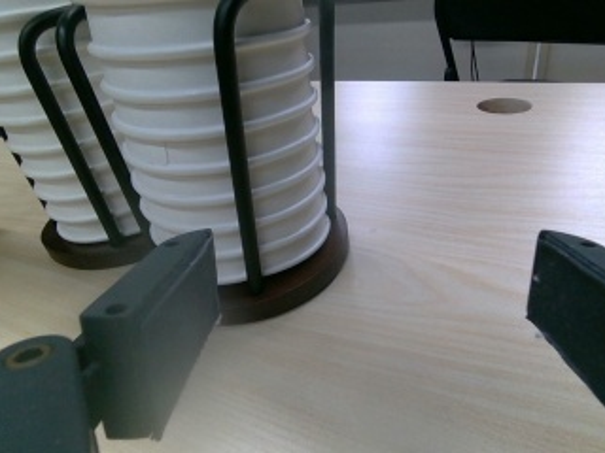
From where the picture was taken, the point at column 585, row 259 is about 0.07m away.
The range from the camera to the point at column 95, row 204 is 0.23m.
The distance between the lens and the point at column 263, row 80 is 0.15m.
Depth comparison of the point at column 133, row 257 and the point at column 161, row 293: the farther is the point at column 133, row 257.
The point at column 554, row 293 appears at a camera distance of 0.08m.
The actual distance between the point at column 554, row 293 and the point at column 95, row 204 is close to 0.22m.
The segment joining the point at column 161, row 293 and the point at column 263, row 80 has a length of 0.10m.
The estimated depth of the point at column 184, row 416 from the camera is 0.15m.
